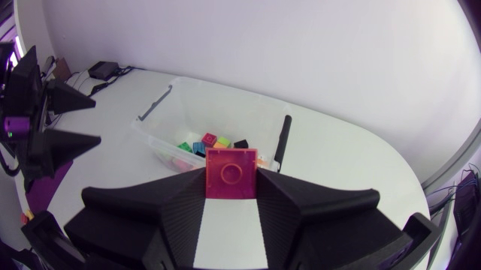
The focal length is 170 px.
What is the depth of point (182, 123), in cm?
45.7
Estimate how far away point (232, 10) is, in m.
0.451
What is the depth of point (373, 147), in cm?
47.8
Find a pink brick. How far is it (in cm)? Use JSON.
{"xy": [231, 172], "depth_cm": 10.0}
